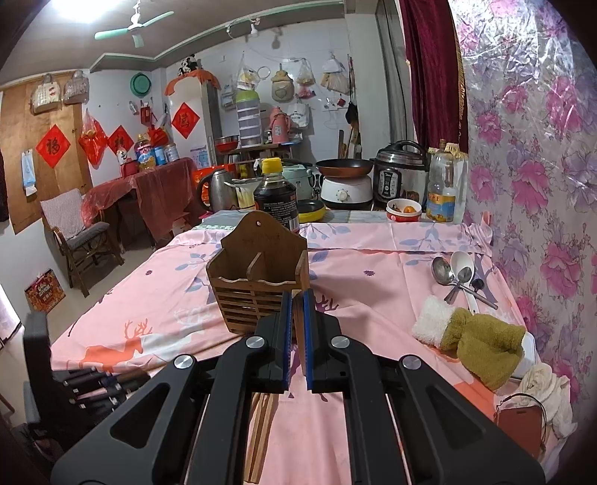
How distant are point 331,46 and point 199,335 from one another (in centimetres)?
267.1

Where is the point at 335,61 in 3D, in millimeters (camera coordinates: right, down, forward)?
(379, -1846, 1845)

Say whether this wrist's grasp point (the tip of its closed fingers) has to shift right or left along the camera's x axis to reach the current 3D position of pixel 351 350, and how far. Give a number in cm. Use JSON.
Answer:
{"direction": "right", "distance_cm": 1.8}

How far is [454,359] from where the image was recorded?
244 millimetres

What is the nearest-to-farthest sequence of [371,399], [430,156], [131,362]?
[371,399]
[131,362]
[430,156]

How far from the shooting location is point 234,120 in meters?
2.380

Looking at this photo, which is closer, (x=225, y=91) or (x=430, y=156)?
(x=430, y=156)

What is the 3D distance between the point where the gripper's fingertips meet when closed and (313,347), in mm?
53

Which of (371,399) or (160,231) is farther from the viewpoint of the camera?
(160,231)

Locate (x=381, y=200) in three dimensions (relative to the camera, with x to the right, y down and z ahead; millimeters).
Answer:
(340, -161, 895)

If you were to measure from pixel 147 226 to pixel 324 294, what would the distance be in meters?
1.745

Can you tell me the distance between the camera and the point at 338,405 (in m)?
0.233

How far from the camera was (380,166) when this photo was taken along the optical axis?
873 millimetres

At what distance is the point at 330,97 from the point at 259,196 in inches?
88.67

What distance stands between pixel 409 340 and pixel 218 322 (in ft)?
1.087

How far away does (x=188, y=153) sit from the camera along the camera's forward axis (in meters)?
2.343

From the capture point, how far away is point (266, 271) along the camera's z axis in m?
0.357

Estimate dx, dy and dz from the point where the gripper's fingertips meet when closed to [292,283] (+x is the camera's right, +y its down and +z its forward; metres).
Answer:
(-0.009, 0.023, 0.174)

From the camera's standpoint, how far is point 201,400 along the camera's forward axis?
5.8 cm

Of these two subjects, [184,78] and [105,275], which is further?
[184,78]

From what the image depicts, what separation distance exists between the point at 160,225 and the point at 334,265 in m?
1.785

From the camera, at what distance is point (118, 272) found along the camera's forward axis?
1.580 metres

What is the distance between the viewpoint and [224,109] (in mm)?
2333

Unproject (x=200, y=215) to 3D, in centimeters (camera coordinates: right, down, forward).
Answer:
(-102.7, -25.1, 223.3)

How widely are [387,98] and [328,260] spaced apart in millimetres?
2052

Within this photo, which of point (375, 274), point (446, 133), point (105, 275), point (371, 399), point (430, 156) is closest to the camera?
point (371, 399)

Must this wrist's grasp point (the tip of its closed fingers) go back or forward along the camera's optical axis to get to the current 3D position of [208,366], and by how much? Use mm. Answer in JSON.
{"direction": "back", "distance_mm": 60}
